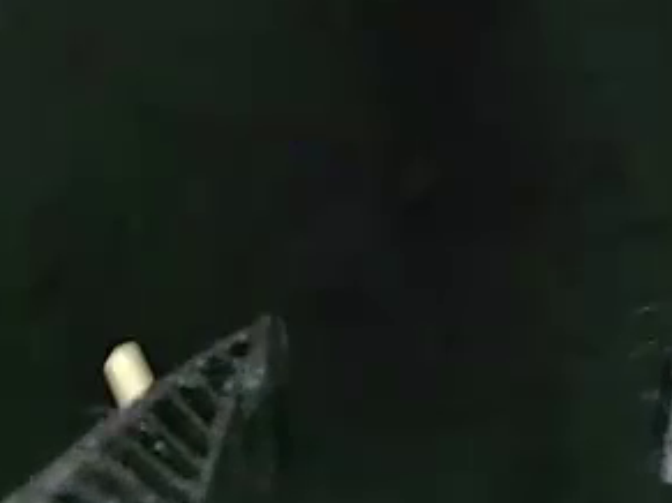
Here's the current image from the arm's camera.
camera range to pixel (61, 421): 7.9 inches
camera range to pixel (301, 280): 8.2 inches
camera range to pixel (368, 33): 8.8 inches
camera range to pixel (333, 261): 8.2 inches
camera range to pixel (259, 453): 4.7 inches
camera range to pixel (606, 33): 8.8 inches
